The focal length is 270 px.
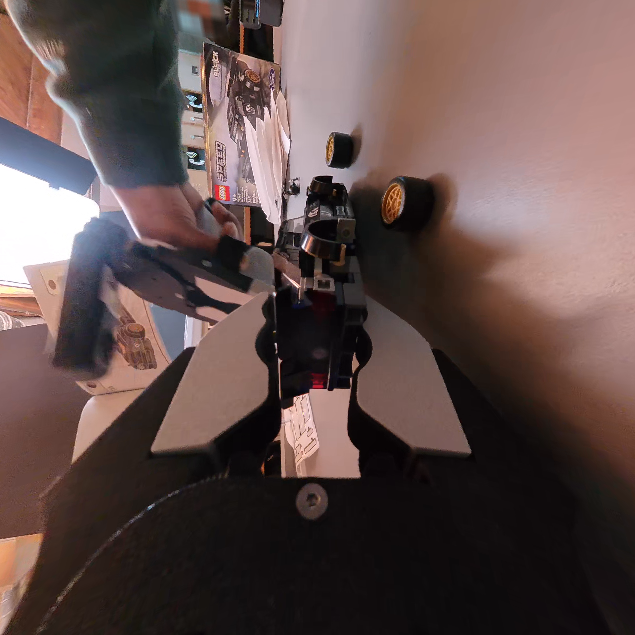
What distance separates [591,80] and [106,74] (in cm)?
23.4

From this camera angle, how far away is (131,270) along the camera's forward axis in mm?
204

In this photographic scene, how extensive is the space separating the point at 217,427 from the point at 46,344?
0.54m

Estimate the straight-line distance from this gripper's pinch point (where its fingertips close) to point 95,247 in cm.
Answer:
17.7

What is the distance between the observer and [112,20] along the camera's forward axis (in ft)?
0.48

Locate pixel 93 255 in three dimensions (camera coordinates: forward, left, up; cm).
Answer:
(19.5, 16.4, 4.6)

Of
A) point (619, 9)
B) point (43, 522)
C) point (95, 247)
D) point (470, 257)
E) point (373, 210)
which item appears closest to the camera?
point (619, 9)

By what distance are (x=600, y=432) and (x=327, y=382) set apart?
83 millimetres

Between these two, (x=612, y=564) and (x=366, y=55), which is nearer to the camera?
(x=612, y=564)

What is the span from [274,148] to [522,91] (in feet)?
1.54

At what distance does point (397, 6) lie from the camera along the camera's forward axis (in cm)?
14.4

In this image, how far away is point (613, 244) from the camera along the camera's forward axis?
6.3 cm

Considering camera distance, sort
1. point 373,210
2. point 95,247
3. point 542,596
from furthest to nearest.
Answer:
point 95,247 > point 373,210 > point 542,596

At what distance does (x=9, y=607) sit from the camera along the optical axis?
2344 millimetres

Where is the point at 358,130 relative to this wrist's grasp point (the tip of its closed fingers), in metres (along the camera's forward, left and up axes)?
(0.050, -0.031, 0.126)

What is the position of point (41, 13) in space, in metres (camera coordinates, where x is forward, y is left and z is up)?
(0.139, 0.144, 0.159)

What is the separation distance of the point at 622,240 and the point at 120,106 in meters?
0.26

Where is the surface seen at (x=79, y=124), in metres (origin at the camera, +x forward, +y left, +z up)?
(0.179, 0.159, 0.129)

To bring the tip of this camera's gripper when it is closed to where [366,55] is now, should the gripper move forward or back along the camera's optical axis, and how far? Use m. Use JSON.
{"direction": "forward", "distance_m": 0.036}

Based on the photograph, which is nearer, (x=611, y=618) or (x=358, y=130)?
(x=611, y=618)

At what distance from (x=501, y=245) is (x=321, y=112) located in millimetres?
274

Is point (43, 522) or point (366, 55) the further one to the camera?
point (43, 522)

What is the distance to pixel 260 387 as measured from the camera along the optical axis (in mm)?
76

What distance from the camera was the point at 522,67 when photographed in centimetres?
8.2

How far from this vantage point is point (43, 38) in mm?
146

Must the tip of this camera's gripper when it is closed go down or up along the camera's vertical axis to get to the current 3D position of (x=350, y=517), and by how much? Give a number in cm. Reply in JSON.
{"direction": "down", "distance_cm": 4.5}

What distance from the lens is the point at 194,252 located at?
0.641ft
